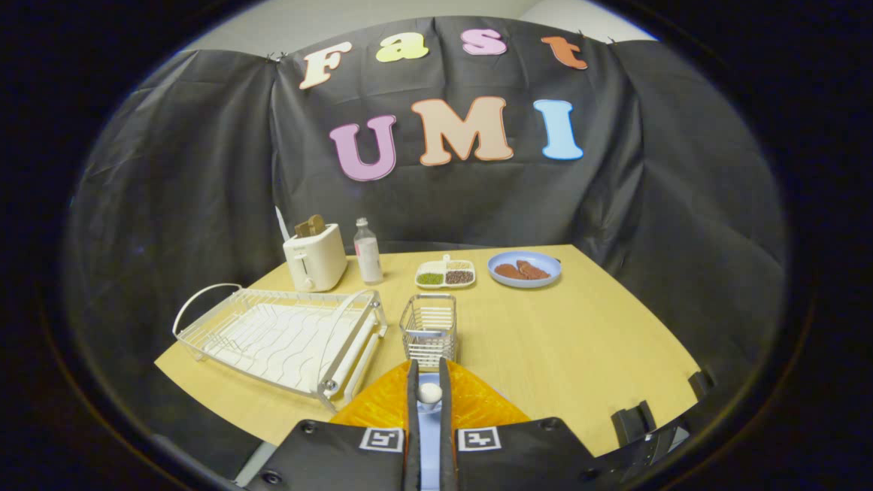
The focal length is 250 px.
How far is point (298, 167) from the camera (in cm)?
94.3
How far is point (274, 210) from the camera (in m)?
1.005
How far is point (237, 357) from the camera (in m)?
0.361
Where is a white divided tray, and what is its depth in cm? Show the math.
Location: (438, 266)
Opposite edges: (416, 273), (475, 270)
Apparent span = sqrt((475 - 416)**2 + (273 - 270)**2) = 59 px
Real span ~ 15.8 cm
Distance from the camera = focal length * real span / apparent span = 250 * 15.8 / 59 = 66.9 cm
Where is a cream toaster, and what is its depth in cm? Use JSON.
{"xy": [315, 253], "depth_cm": 58.7}
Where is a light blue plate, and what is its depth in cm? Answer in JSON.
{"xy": [542, 261], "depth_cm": 62.9}
